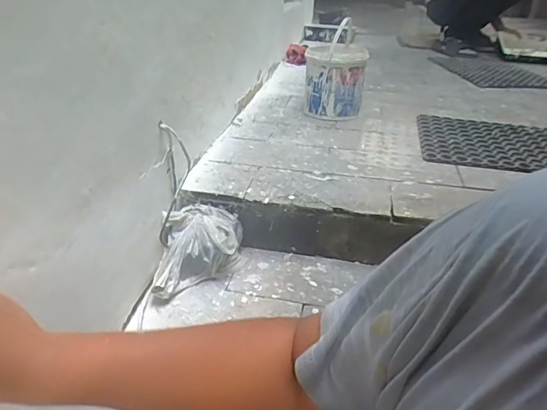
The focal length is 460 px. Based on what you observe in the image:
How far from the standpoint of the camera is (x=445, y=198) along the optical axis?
3.182 feet

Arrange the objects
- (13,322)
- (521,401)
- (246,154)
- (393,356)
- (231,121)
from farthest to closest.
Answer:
(231,121)
(246,154)
(13,322)
(393,356)
(521,401)

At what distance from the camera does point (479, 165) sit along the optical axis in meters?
1.120

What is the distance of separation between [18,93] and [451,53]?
7.599ft

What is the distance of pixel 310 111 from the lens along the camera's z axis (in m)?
1.429

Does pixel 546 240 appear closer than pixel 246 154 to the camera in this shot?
Yes

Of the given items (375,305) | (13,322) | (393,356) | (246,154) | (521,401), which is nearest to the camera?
(521,401)

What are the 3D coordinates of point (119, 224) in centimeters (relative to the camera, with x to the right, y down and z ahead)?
(-24.3, 3.1, 71.9)

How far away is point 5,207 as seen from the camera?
482mm

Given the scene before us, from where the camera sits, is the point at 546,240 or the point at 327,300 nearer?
the point at 546,240

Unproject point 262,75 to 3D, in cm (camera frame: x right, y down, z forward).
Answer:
(-4.3, -49.4, 174.7)

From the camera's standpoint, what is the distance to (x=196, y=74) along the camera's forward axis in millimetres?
1006

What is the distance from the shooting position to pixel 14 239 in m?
0.498

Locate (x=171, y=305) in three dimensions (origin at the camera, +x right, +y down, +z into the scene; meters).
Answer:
(-0.186, 0.183, 0.833)

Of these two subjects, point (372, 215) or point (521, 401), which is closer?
point (521, 401)

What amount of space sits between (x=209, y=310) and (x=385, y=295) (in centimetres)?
57.8

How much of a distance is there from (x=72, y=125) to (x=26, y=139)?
0.087 metres

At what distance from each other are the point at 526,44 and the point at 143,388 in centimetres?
270.3

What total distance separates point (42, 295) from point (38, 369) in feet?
0.619

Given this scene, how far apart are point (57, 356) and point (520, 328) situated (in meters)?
0.347

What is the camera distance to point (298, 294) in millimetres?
881

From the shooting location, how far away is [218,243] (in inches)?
34.99

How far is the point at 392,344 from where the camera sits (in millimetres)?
270
